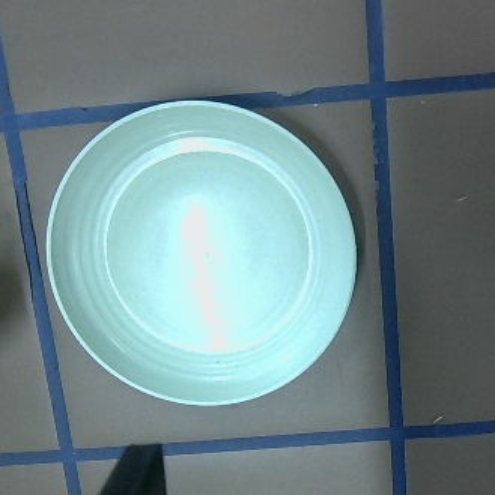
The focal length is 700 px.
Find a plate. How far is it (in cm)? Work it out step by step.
Location: (200, 244)
Opposite edges: (47, 252), (355, 252)
Apparent size = 355 − 47 = 308 px
Actual size ≈ 19.7 cm
Distance from the camera = focal length × actual size ÷ apparent size = 700 × 19.7 ÷ 308 = 44.8 cm
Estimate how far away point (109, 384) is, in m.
0.495
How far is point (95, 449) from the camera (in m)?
0.507
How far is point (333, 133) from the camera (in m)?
0.452
